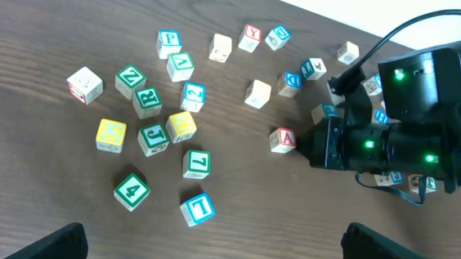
The sideways and vertical offset from the gripper's axis to the blue-faced cube near (x=170, y=39) is 0.06m to the left and 0.04m up.
The lateral shift required before the jaws line up with the block near (x=84, y=82) is 0.16m to the left.
Depth-wise, along the approach, the block near (x=84, y=82) lies in front of the fingers by 0.26m.
